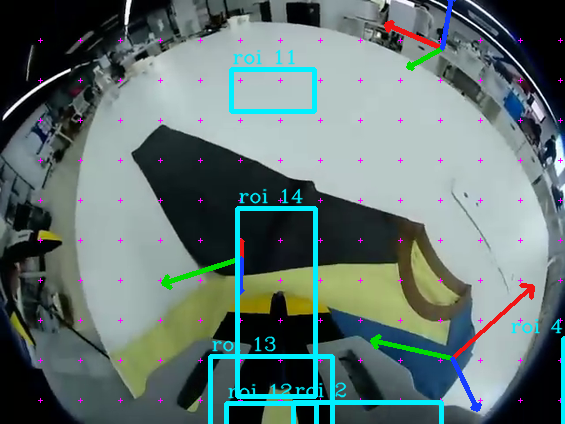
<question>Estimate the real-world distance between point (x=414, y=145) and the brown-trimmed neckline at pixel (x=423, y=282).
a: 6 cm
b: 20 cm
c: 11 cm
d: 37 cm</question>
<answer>b</answer>
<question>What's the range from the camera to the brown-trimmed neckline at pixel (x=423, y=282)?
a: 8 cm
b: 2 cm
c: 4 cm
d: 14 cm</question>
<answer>d</answer>
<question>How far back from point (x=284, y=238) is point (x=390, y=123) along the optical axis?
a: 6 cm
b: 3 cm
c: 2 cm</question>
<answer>a</answer>
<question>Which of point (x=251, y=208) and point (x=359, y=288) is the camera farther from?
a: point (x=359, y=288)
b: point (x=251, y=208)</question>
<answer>b</answer>
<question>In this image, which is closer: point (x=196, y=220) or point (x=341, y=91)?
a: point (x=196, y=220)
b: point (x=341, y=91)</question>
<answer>a</answer>
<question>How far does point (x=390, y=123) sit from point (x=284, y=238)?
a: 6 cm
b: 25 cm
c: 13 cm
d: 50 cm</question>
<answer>b</answer>
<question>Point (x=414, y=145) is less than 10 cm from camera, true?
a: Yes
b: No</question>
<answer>b</answer>
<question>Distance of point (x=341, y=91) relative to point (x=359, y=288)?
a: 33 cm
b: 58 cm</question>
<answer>a</answer>
